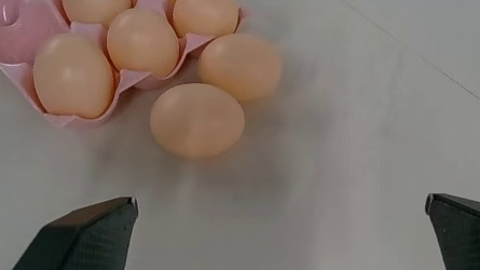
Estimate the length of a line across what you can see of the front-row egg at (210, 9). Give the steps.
Actual size: about 4.0 cm
Opposite edges: (174, 9), (238, 9)
Size in the image = 238 - 174 = 64 px
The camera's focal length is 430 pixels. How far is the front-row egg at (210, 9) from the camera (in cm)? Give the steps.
Depth = focal length * actual size / size in the image = 430 * 4.0 / 64 = 26.9 cm
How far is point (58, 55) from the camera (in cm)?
22.2
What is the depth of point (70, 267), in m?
0.067
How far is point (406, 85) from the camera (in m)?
0.276
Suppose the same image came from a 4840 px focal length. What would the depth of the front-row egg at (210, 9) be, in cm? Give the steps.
Depth = focal length * actual size / size in the image = 4840 * 4.0 / 64 = 302.5 cm
